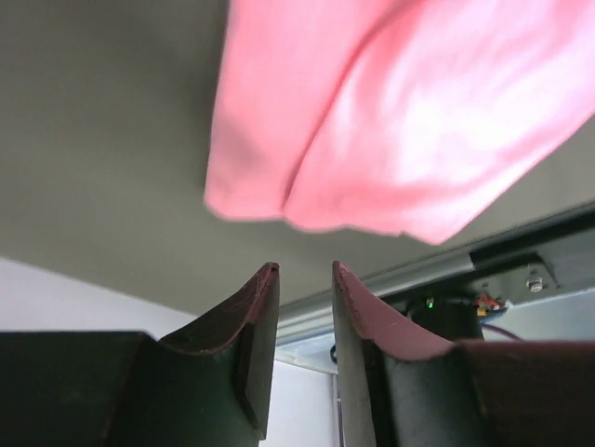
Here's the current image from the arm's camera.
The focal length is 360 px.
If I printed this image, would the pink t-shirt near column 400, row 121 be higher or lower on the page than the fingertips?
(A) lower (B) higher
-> B
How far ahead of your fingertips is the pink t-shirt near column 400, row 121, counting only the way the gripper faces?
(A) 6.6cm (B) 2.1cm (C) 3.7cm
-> A
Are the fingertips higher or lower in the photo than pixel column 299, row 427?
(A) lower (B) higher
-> B
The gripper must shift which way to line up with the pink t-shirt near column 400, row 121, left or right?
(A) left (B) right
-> B
